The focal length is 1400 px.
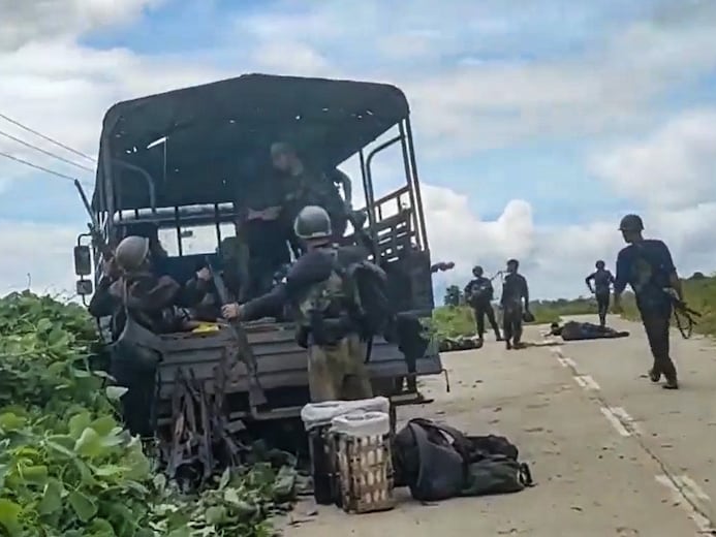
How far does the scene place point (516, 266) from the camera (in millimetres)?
23240

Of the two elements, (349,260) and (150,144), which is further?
(150,144)

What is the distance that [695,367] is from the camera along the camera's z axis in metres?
17.1

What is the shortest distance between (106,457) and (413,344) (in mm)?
5074

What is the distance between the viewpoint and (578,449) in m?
11.0

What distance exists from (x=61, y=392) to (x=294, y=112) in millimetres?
5060

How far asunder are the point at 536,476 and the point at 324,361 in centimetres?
172

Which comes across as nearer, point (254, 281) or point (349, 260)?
point (349, 260)

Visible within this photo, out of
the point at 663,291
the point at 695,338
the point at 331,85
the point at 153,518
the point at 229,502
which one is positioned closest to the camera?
the point at 153,518

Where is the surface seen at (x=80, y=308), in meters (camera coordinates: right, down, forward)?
(-2.33, 0.33, 11.75)

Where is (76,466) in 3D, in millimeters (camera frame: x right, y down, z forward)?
(-1179, 830, 5872)

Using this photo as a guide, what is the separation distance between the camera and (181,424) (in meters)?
10.4

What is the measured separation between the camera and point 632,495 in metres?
8.97

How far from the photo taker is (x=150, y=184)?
13305 millimetres

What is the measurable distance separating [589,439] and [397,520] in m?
3.31

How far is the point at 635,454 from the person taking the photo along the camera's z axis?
10.5 m

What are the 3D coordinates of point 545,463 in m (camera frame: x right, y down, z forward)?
(1.41, 1.47, 10.54)

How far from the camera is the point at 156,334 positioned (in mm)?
10686

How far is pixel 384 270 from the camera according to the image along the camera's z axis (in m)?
12.1

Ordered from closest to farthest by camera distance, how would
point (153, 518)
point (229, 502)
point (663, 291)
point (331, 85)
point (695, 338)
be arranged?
1. point (153, 518)
2. point (229, 502)
3. point (331, 85)
4. point (663, 291)
5. point (695, 338)

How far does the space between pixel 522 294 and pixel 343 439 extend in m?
14.0

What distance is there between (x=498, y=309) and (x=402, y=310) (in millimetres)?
15526
